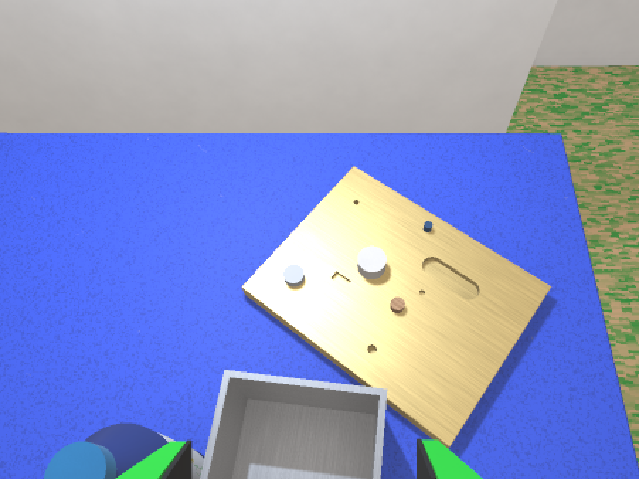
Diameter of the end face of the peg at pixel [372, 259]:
25 mm
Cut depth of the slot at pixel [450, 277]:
6 mm
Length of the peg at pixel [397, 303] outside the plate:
7 mm
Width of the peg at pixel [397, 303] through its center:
12 mm
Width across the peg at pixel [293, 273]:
18 mm
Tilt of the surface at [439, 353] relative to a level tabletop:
0 degrees
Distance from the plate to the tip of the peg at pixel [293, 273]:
8 mm
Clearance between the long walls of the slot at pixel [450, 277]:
19 mm
